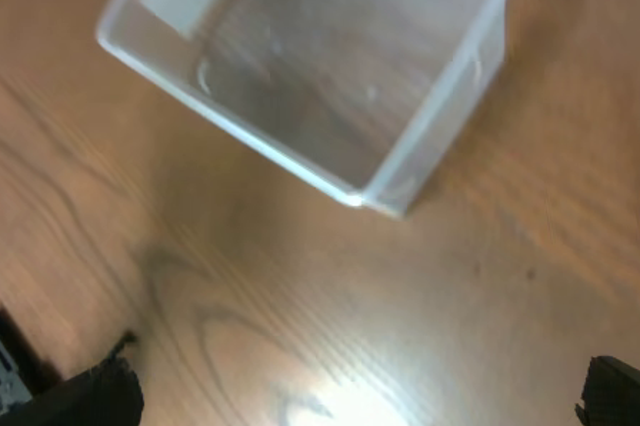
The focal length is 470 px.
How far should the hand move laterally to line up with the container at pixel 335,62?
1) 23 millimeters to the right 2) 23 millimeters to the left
2)
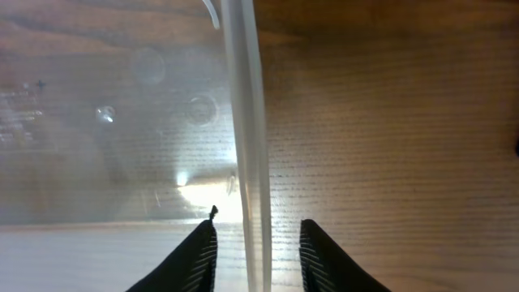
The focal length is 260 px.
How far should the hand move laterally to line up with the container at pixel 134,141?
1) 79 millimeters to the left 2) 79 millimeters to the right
1)
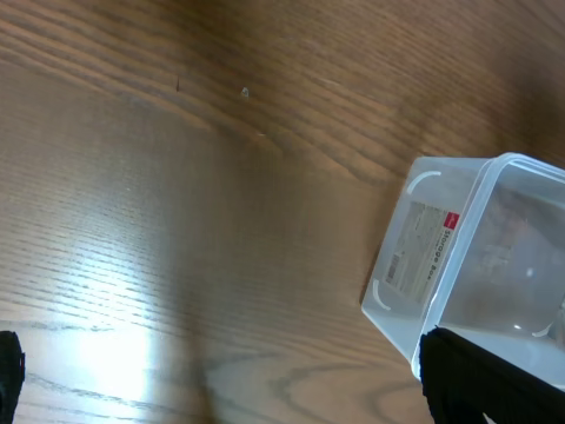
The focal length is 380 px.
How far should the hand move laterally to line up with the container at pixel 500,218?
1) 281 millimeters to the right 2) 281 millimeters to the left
1)
